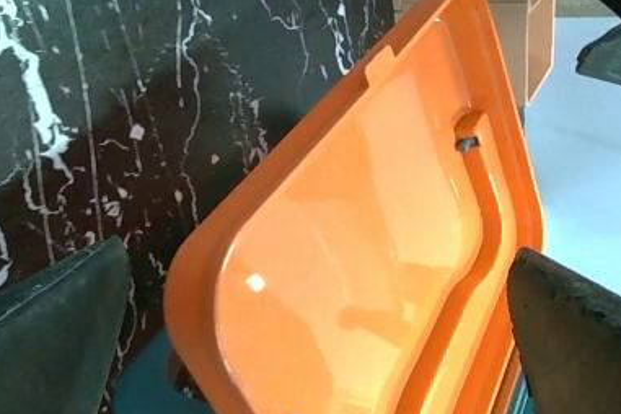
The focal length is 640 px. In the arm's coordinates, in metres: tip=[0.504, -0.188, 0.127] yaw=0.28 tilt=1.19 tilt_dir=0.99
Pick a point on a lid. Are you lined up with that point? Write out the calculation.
Lid: at (338, 320)
Spot straight below the gripper: (229, 235)
Gap right in the picture ≈ 0.062 m
Gap up in the picture ≈ -0.049 m
Picture right, in the arm's axes = (cos(yaw), sin(yaw)) = (cos(0.28), sin(0.28)) = (0.961, 0.276)
Picture up, in the arm's axes = (-sin(yaw), cos(yaw)) = (-0.276, 0.961)
Move = gap right × picture right + gap up × picture up = 0.062 × (0.961, 0.276) + (-0.049) × (-0.276, 0.961) = (0.073, -0.030) m
Target = tip + move = (0.504, -0.188) + (0.073, -0.030) = (0.577, -0.218) m
Length of the move = √(0.073² + (-0.030)²) = 0.079 m
Lined up (within 0.02 m)? 0.079 ≥ 0.02, so no
